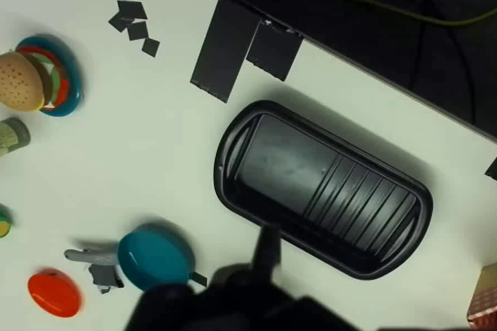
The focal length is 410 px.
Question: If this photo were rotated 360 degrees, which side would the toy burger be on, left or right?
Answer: Left.

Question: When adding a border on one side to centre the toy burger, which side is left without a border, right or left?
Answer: Right.

